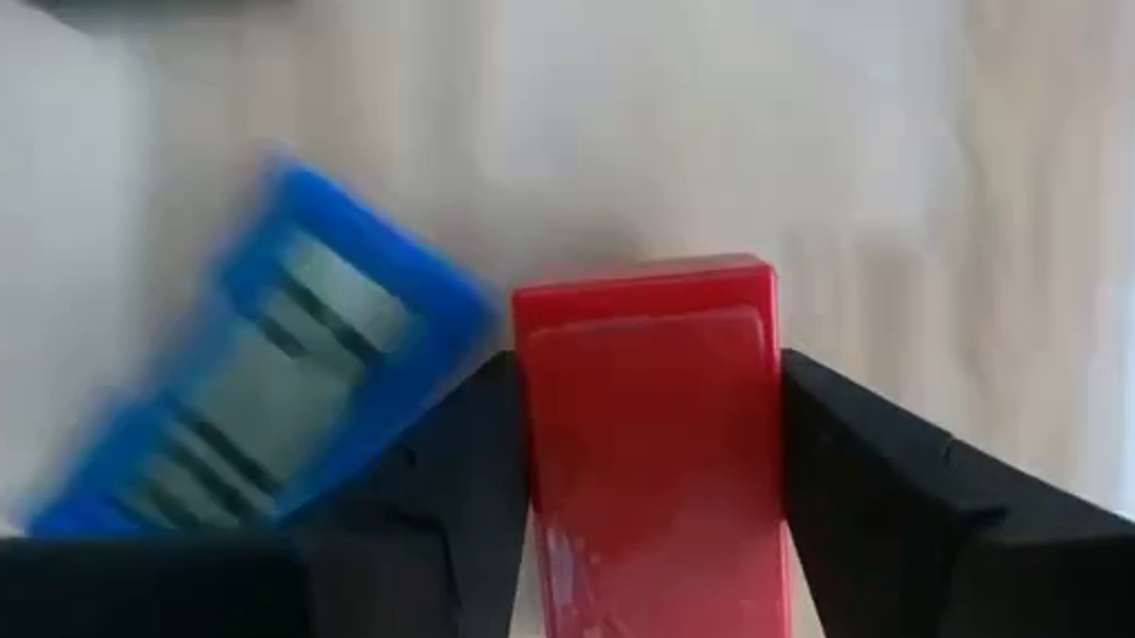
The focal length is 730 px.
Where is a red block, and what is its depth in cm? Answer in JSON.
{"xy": [650, 349], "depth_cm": 9.1}
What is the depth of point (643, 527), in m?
0.094
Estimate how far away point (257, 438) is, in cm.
10.1
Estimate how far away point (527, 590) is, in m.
0.113
